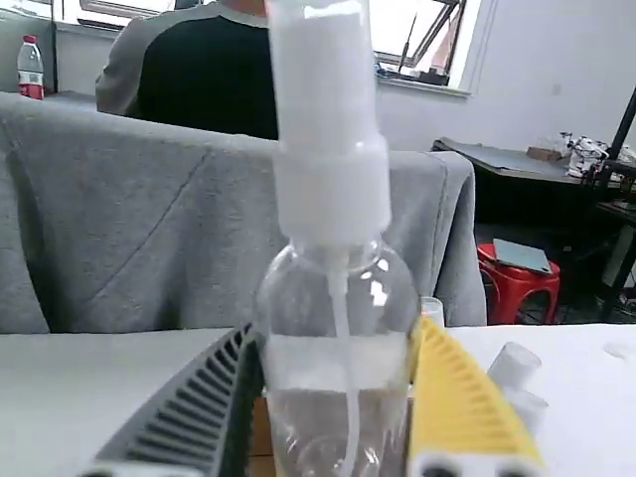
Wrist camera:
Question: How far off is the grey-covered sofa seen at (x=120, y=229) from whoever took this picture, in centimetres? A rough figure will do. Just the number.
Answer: 42

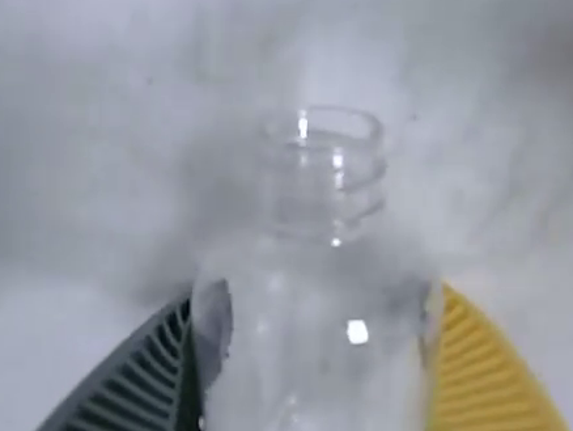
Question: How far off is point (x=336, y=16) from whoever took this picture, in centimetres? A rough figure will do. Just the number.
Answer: 10

